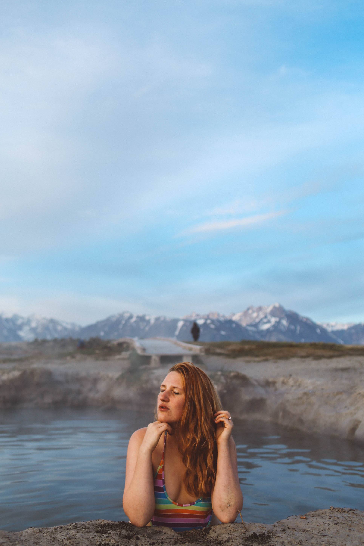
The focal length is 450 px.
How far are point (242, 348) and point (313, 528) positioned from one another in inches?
1035

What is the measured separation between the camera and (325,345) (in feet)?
91.9

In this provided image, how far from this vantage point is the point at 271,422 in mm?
11634

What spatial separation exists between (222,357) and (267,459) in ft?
50.1

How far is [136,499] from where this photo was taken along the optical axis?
2.68 m

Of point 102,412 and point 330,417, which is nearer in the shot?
point 330,417

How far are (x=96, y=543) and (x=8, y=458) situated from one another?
6.02 m

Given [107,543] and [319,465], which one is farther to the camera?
[319,465]

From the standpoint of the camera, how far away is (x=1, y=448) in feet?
28.0

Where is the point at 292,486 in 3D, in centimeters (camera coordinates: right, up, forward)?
(153, -296, 617)

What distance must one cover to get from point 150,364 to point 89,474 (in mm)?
14724

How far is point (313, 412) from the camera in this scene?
1063cm

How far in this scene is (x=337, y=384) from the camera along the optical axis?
11937 millimetres

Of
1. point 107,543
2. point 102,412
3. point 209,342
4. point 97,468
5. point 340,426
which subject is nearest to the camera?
point 107,543

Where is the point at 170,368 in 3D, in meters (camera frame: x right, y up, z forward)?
(-0.08, -0.66, 3.03)

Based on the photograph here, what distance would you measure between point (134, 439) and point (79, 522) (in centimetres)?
72

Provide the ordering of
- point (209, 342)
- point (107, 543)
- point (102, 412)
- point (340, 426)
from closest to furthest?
point (107, 543) → point (340, 426) → point (102, 412) → point (209, 342)

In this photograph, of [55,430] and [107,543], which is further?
[55,430]

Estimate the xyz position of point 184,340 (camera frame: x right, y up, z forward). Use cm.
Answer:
(20, -611, 3985)

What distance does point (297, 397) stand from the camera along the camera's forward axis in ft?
37.7

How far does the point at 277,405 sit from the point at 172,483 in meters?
9.69

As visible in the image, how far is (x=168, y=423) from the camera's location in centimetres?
291

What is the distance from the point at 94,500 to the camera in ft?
18.1
